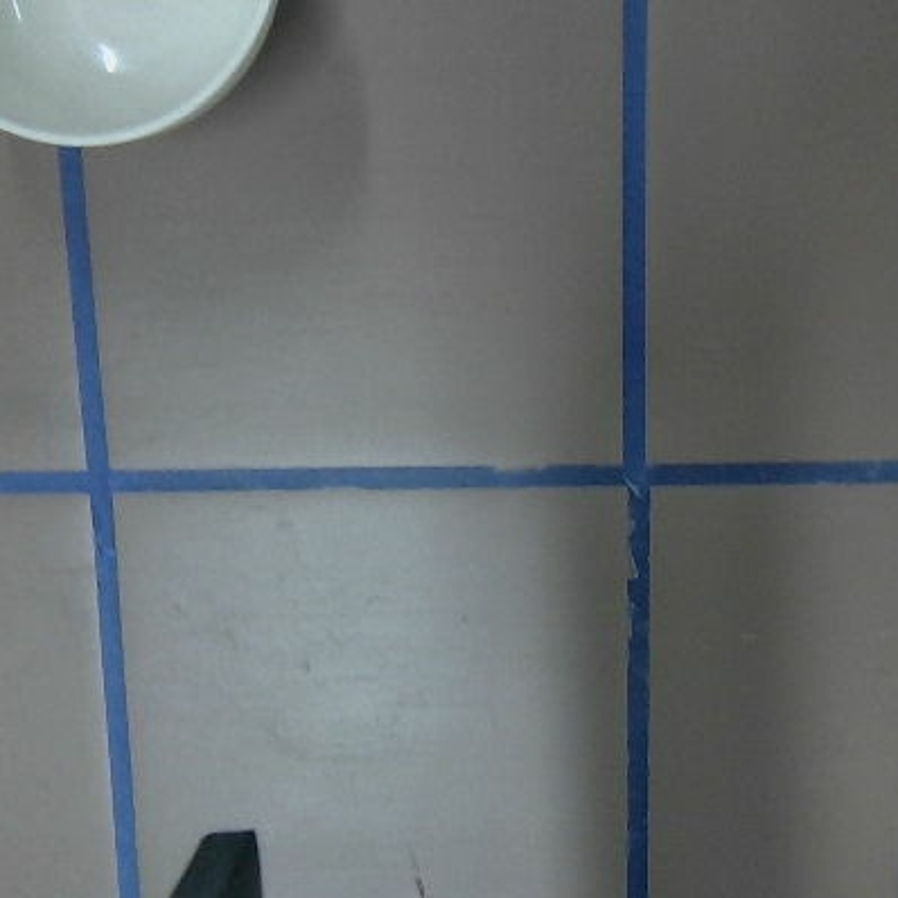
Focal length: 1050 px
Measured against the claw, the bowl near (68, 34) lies left.
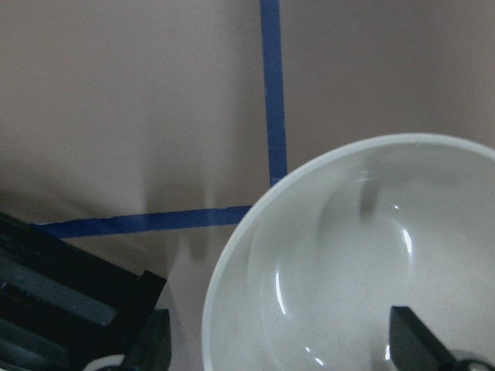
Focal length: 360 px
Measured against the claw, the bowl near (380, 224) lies right.
